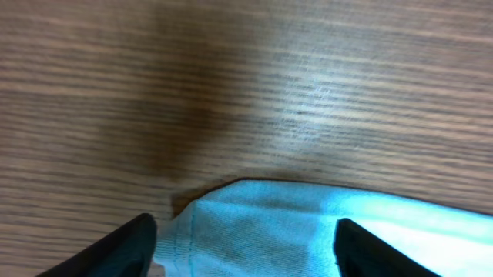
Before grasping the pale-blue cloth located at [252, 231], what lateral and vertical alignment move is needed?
0.1 in to the right, 0.7 in down
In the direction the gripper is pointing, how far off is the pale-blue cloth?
0.6 in
